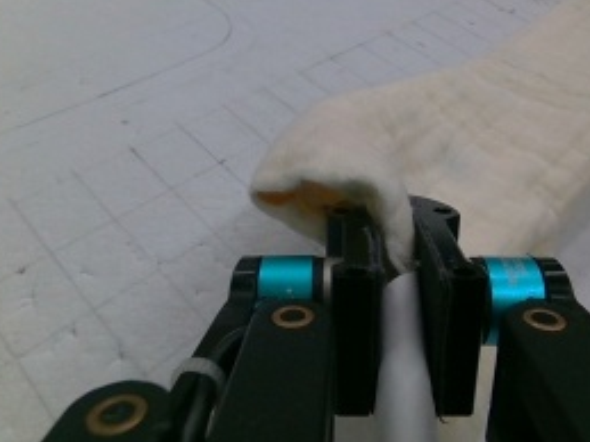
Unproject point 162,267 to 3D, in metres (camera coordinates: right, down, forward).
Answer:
(-0.037, 0.013, 0.144)

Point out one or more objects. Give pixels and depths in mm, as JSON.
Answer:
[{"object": "cloth", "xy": [495, 135], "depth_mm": 183}]

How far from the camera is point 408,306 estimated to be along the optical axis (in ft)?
0.305

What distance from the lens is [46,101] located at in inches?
7.33

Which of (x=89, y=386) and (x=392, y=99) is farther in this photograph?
(x=392, y=99)

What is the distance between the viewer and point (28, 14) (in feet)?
0.728

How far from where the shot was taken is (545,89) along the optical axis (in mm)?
200

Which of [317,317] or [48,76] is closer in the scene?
[317,317]

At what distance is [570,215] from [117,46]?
7.50 inches

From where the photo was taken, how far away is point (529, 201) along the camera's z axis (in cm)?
16.2

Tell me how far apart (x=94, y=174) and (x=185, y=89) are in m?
0.052

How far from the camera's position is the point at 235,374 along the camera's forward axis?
0.062m

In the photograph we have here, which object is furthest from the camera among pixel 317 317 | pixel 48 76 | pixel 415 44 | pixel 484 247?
pixel 415 44

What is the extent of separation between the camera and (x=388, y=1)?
0.844 ft

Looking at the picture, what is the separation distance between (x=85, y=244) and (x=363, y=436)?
9.6 cm

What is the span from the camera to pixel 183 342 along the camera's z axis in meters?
0.130

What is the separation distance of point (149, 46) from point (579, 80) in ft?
0.612

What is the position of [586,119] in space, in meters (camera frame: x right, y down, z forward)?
(0.118, -0.041, 0.188)
